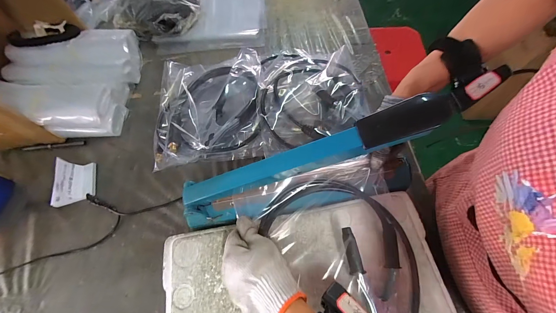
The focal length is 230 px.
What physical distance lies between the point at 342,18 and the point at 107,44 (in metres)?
0.622

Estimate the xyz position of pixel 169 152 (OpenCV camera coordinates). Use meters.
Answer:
(-0.220, -0.007, 0.473)

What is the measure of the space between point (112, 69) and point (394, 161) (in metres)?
0.622

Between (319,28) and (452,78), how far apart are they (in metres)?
0.443

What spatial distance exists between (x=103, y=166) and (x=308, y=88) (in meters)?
0.480

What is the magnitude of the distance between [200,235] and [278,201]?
0.137 m

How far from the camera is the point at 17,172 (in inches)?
19.62

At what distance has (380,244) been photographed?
13.83 inches

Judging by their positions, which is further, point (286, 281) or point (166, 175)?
point (166, 175)

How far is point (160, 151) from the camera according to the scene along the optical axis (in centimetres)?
48.5

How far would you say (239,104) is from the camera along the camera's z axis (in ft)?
1.670

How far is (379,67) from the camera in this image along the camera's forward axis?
1.935ft

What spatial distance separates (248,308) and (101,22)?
860 mm

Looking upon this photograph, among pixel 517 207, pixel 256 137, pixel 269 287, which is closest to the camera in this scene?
pixel 517 207

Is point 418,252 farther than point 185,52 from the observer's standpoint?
No

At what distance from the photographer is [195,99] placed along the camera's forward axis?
1.817 feet

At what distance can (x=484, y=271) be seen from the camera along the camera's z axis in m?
0.295

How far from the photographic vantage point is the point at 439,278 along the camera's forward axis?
33.8 centimetres

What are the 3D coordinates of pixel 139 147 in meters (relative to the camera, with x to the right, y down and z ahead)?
(-0.306, -0.020, 0.519)

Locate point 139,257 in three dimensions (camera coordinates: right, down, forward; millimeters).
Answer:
(-250, 183, 422)

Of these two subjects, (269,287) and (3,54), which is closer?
(269,287)

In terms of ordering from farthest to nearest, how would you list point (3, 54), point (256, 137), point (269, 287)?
point (3, 54), point (256, 137), point (269, 287)

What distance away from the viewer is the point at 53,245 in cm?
43.0
